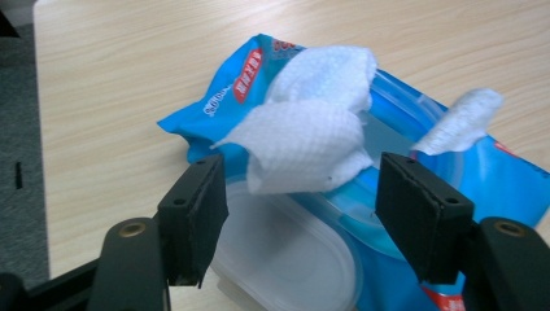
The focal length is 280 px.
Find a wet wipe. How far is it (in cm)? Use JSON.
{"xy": [305, 132], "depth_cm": 10.5}
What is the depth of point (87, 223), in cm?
17.9
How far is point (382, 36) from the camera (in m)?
0.284
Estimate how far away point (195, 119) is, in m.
0.169
